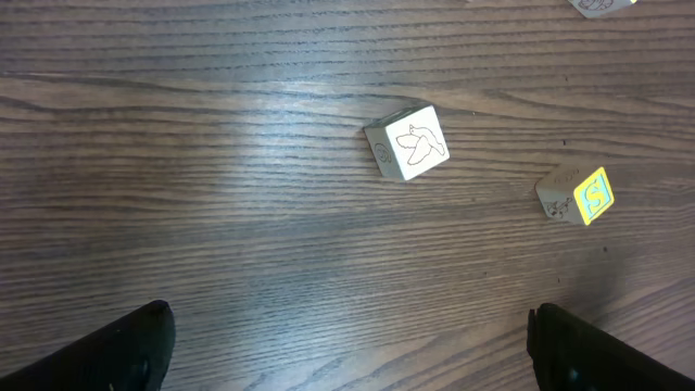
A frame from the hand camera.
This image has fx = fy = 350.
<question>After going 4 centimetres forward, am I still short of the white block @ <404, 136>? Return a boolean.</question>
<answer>True</answer>
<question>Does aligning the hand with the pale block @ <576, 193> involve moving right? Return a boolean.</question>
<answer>True</answer>
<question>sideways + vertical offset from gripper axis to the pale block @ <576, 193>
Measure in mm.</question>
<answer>In the tool frame, pointing the fingers straight at the pale block @ <576, 193> calls for a shift of 145 millimetres right and 24 millimetres down.</answer>
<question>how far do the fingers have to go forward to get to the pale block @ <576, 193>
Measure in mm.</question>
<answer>About 130 millimetres, forward only.</answer>
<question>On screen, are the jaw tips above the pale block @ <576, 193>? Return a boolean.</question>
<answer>False.</answer>
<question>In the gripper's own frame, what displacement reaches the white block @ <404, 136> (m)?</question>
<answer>Shift 0.029 metres right, 0.021 metres up and 0.102 metres forward.</answer>
